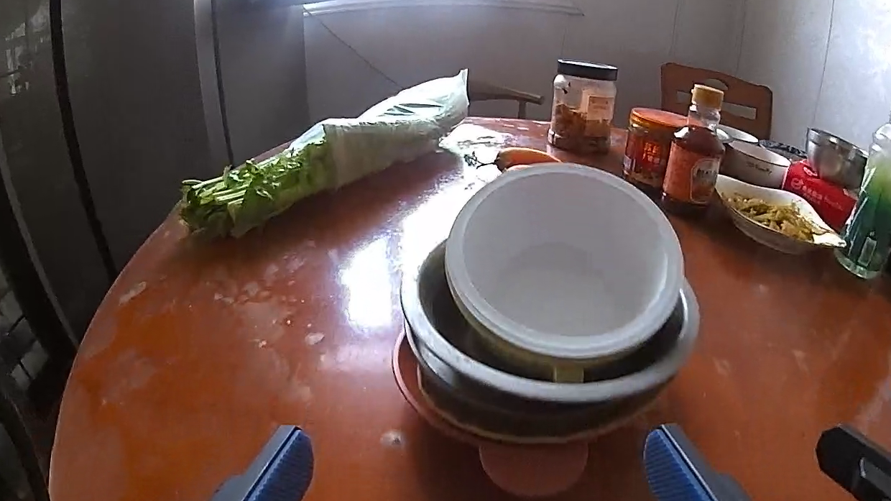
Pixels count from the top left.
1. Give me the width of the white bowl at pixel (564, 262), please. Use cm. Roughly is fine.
11 cm.
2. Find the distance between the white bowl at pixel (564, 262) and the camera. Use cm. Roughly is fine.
22 cm.
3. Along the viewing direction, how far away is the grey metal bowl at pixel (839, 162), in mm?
426 mm.
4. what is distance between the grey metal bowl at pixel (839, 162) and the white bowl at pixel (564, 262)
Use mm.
518 mm.
